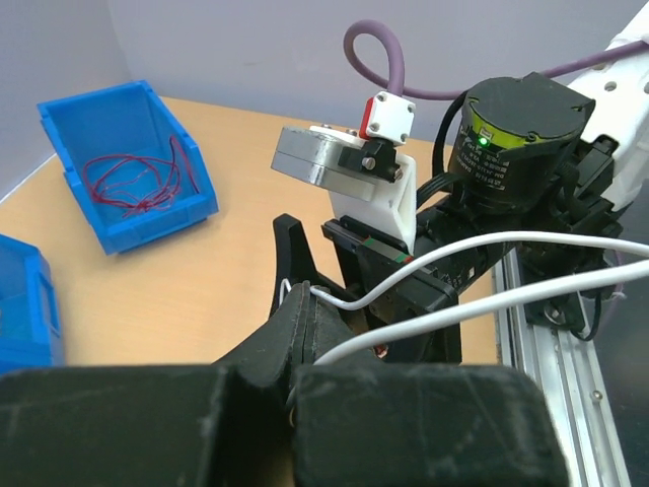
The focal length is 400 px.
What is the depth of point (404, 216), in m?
0.20
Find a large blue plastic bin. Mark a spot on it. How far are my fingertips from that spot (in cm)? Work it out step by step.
Where the fingertips would meet: at (311, 292), depth ~ 14.9 cm
Large blue plastic bin: at (125, 119), depth ~ 61.4 cm
Ahead = object depth - fingertip depth = 61.4 - 14.9 = 46.5 cm
Right of the fingertips ~ -30.9 cm
Down from the fingertips ~ -21.9 cm
Distance = sqrt(ahead**2 + right**2 + down**2) = sqrt(46.5**2 + (-30.9)**2 + (-21.9)**2) = 60.0 cm
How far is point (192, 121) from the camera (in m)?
0.73
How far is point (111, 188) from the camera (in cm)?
59.8
